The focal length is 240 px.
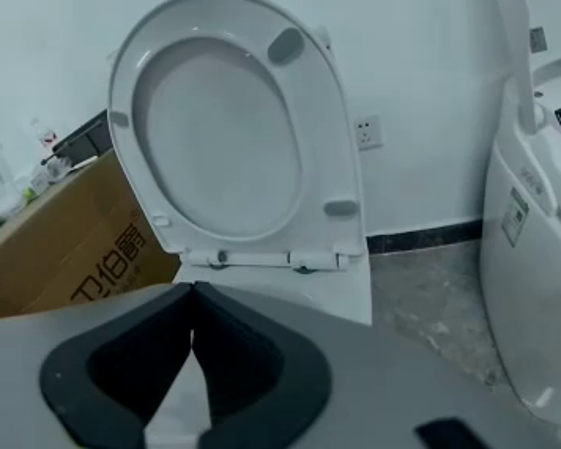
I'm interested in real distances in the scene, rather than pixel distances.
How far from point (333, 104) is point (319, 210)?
0.13m

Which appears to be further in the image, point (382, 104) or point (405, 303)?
point (405, 303)

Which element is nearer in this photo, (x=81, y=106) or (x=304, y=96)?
(x=304, y=96)

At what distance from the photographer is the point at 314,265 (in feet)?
1.26

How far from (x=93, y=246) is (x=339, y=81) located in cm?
56.8

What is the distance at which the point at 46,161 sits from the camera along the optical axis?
43.8 centimetres

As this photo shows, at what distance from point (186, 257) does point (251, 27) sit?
40.1 cm

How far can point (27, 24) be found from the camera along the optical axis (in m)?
0.32

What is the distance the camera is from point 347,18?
39.5 cm

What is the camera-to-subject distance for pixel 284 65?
0.21 meters

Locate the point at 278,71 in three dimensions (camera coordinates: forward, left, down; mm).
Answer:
(220, -6, -156)

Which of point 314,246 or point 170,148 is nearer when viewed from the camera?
point 170,148

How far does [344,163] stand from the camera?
0.897 feet

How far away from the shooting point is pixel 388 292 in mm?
783

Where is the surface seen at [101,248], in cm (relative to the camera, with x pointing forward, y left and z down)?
(45.9, 40.6, 7.6)

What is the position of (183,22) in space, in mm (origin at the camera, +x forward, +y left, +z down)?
(192, 96, -228)

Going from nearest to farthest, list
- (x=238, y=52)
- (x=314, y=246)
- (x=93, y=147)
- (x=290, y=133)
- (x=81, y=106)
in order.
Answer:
(x=238, y=52) → (x=290, y=133) → (x=314, y=246) → (x=93, y=147) → (x=81, y=106)

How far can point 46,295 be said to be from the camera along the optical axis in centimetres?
32.8

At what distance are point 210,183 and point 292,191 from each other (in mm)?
122

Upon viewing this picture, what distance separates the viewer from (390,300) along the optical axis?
767 millimetres

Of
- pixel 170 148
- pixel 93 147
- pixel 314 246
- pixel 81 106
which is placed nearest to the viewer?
pixel 170 148

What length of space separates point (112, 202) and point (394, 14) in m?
0.78

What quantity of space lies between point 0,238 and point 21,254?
0.06 meters
